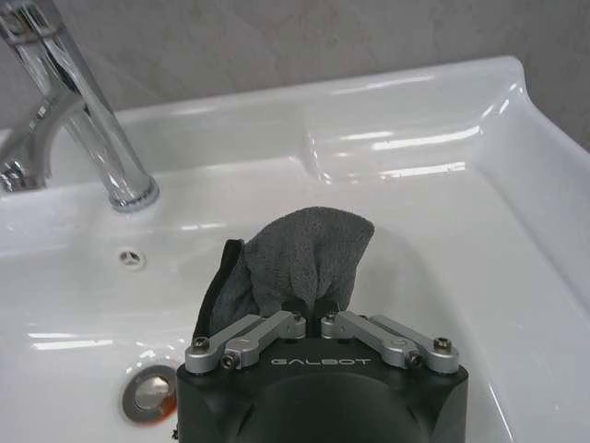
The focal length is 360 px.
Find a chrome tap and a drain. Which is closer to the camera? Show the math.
Chrome tap: pixel (75, 105), depth: about 27.1 cm
Drain: pixel (148, 401), depth: about 35.2 cm
Depths: 27.1 < 35.2
Closer to the camera: chrome tap
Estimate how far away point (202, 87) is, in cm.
35.2
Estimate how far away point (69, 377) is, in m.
0.366
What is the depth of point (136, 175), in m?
0.340
